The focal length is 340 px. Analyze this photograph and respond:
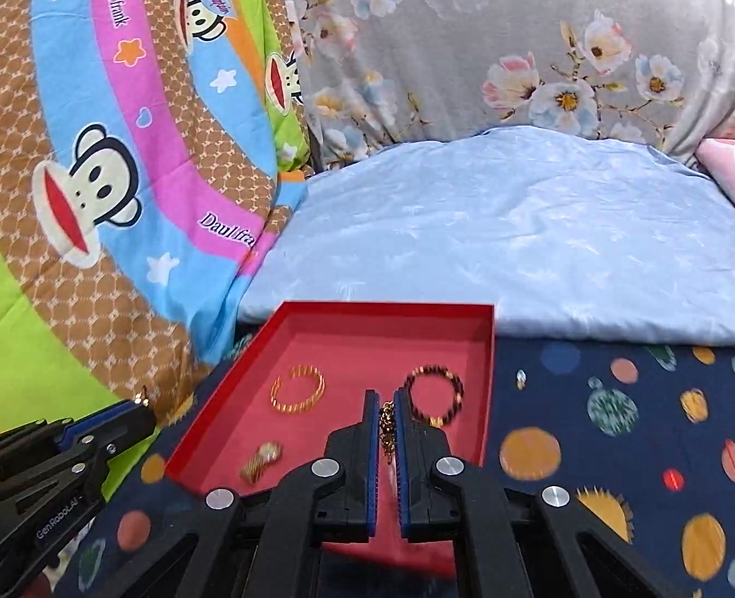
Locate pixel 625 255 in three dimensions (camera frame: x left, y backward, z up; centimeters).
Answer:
(-34.8, -36.1, 6.4)

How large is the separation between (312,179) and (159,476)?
0.822 meters

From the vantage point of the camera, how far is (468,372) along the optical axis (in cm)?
31.1

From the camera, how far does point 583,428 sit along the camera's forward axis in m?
0.226

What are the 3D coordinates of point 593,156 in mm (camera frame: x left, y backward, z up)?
(-610, -718, 404)

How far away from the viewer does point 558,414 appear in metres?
0.247

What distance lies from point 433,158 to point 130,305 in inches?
31.83

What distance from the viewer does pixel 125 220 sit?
411mm

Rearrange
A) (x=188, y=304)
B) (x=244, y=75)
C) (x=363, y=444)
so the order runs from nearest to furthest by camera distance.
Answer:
(x=363, y=444) → (x=188, y=304) → (x=244, y=75)

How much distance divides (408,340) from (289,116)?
0.781m

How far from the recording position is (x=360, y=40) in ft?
2.654

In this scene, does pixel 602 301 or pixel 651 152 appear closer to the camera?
pixel 602 301

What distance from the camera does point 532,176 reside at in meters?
0.660

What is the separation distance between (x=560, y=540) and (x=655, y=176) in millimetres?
988

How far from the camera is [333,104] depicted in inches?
39.10

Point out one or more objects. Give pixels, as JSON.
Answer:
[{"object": "gold chain", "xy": [386, 426]}]

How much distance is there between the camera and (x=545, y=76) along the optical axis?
2.355 feet

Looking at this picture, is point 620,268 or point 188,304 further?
point 188,304
